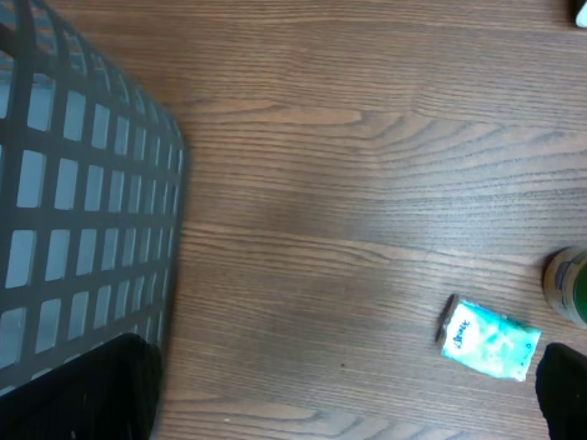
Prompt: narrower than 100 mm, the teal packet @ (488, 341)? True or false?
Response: true

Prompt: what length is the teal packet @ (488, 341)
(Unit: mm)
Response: approximately 77 mm

